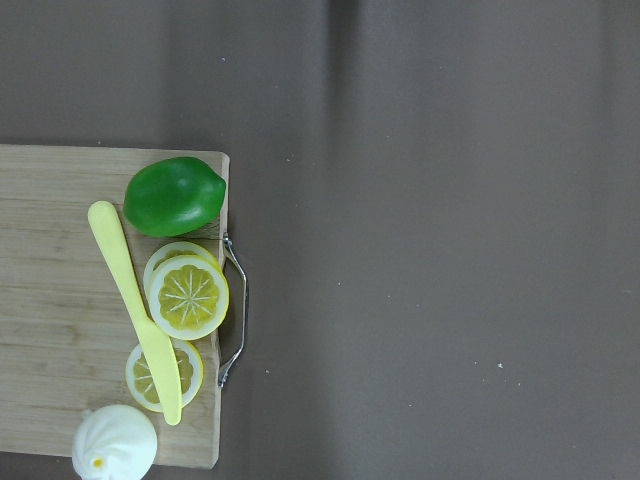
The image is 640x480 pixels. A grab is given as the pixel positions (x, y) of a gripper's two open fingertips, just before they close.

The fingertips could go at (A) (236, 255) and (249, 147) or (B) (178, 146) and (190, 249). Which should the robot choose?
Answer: B

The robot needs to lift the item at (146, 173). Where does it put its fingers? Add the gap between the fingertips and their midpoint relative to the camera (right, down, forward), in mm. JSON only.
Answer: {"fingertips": [[179, 146], [185, 249]], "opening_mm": 73, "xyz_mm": [-98, -29, 329]}

